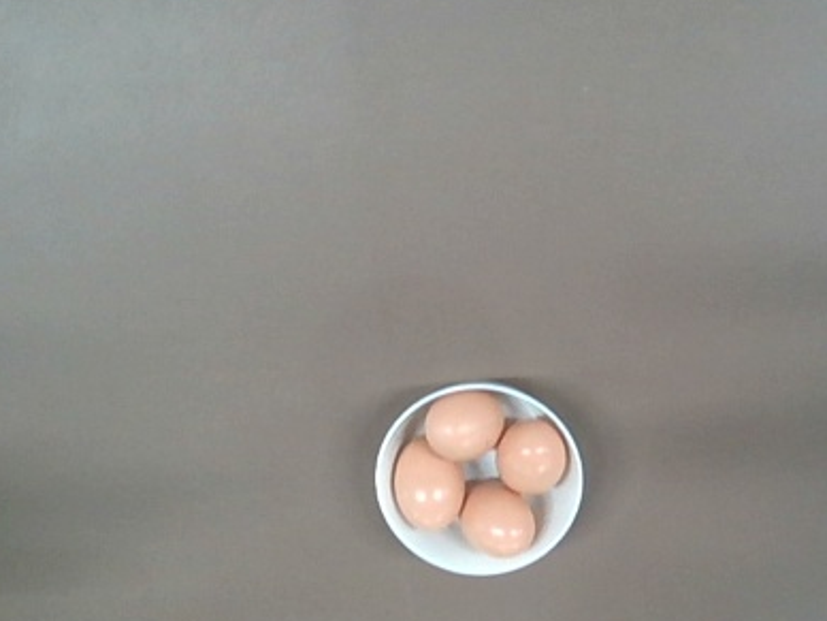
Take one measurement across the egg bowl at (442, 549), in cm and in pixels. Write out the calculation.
True size ≈ 12.1 cm
Opposite edges: (376, 479), (582, 479)
Size in the image = 582 − 376 = 206 px
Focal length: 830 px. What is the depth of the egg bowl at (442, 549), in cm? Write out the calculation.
Depth = focal length × true size ÷ size in the image = 830 × 12.1 ÷ 206 = 48.8 cm
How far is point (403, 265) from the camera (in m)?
0.479
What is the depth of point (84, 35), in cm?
44.2
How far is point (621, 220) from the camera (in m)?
0.469
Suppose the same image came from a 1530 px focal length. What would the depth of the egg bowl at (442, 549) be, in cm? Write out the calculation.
Depth = focal length × true size ÷ size in the image = 1530 × 12.1 ÷ 206 = 89.9 cm
